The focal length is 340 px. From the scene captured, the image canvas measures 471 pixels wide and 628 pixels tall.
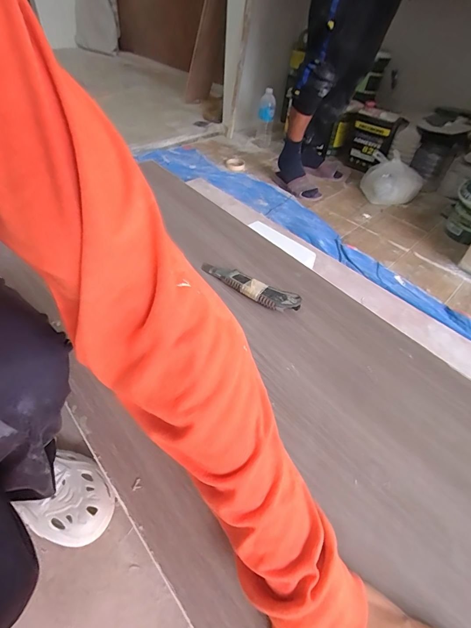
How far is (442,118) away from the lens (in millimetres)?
1424

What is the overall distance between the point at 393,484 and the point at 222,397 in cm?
23.0

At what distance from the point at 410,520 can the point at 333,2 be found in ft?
4.416

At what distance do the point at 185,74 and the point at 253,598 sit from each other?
284.4cm

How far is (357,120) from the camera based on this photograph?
1514mm

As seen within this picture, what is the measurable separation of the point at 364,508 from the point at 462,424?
0.155 meters

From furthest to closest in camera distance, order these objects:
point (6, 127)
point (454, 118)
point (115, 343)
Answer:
point (454, 118) > point (115, 343) > point (6, 127)

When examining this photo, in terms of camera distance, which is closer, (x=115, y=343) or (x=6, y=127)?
(x=6, y=127)

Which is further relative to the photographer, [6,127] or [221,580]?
[221,580]

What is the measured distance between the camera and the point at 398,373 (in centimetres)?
41.5

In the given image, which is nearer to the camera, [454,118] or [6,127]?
[6,127]

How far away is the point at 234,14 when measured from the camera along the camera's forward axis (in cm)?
158.9

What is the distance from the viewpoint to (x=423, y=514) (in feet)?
1.018

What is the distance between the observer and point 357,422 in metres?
0.370

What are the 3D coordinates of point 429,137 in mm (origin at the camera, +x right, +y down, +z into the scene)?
(798, -727, 1389)

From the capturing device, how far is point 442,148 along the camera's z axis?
1.393m

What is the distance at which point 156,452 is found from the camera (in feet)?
1.096

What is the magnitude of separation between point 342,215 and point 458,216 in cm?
40.6

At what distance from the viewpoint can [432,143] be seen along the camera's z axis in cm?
139.1

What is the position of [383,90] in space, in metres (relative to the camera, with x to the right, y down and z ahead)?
(0.721, -1.087, 1.640)

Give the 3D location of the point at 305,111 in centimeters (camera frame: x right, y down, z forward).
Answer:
(26.7, -76.6, 128.0)

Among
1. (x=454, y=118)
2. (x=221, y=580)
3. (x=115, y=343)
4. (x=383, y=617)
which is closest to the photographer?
(x=115, y=343)

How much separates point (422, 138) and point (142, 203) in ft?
5.329
